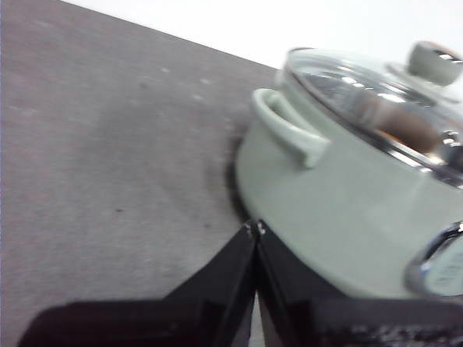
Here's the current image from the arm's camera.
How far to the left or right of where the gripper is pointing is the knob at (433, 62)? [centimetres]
14.1 cm right

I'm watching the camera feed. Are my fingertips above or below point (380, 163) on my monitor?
below

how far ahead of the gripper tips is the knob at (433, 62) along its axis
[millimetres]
176 mm

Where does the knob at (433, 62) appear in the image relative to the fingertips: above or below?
above

